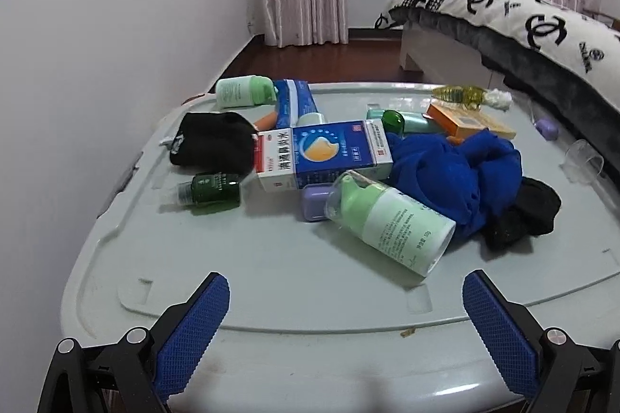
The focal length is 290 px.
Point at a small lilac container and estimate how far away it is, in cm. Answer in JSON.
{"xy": [315, 204], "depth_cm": 24.7}
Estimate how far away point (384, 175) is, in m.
0.251
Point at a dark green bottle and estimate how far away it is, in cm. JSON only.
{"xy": [213, 190], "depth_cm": 25.5}
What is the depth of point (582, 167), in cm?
29.9
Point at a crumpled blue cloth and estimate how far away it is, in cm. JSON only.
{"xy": [455, 172], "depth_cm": 21.9}
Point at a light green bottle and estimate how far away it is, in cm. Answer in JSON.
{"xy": [391, 222], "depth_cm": 20.2}
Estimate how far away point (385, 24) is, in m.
1.325
